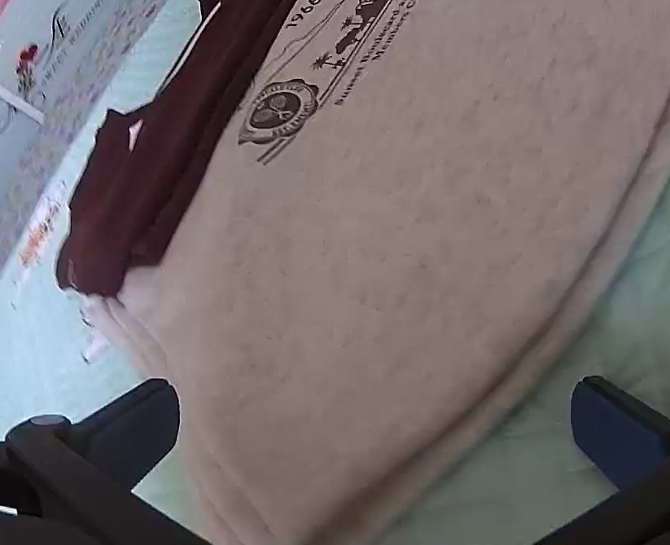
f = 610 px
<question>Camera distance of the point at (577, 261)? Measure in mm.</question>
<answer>163</answer>
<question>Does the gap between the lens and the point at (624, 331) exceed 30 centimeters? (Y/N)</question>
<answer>N</answer>
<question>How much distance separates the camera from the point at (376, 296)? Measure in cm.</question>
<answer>21.4</answer>
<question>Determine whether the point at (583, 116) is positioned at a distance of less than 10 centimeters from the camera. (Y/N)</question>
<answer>N</answer>
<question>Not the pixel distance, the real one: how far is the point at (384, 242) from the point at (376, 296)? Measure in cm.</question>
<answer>2.2</answer>
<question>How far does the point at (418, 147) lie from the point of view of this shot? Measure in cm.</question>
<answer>23.5</answer>
